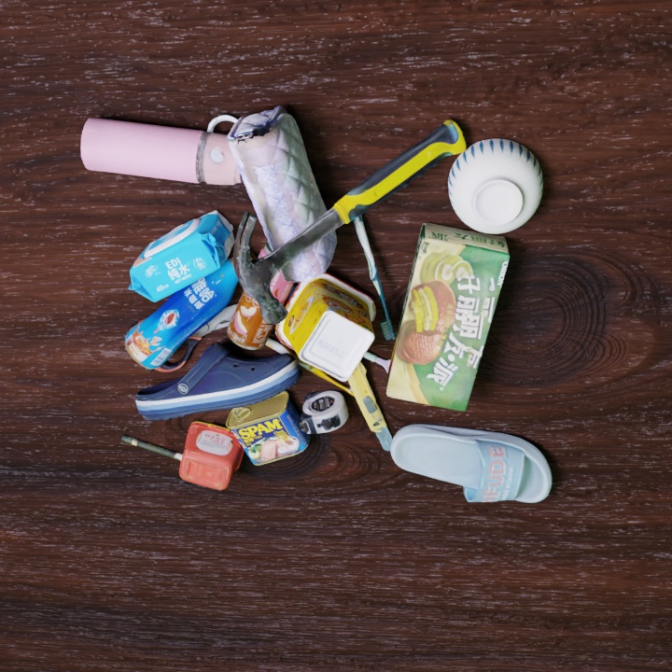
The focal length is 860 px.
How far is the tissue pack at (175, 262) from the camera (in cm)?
112.7
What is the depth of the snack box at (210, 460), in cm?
131.0
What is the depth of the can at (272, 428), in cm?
128.4
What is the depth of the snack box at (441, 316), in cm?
113.5
